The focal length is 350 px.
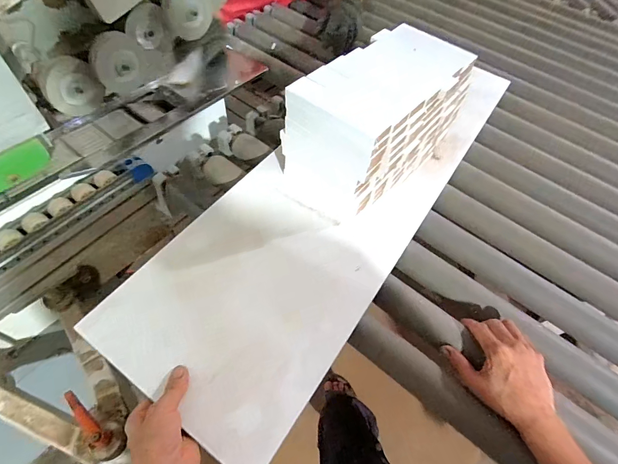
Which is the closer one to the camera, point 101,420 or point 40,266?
point 101,420

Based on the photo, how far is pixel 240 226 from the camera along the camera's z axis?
22.58 inches

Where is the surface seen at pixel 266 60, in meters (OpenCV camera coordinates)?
(-0.102, -0.413, 0.834)

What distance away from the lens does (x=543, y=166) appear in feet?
2.52

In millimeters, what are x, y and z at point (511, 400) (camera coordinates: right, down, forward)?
(246, 204, 420)

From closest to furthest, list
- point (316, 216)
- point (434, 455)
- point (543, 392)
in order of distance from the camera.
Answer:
point (543, 392), point (316, 216), point (434, 455)

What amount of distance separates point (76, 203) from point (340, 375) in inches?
37.92

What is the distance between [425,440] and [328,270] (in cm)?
103.1

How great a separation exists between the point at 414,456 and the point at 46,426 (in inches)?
43.47

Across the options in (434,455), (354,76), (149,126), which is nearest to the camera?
(354,76)

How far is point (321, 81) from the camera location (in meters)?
0.50

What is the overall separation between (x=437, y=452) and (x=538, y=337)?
3.020 feet

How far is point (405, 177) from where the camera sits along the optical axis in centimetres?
62.3

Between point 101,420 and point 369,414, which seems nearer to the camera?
point 101,420

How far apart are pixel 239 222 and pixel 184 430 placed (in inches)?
11.95

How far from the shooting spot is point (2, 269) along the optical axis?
0.53 metres

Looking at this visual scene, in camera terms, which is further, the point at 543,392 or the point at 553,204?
the point at 553,204

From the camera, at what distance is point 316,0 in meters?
1.05

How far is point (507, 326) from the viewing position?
0.48 meters

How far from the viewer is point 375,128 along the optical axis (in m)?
0.44

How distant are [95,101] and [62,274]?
32.5cm

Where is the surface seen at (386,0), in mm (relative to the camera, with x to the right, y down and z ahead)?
(272, -812, 1218)

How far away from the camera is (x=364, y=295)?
50.0 centimetres
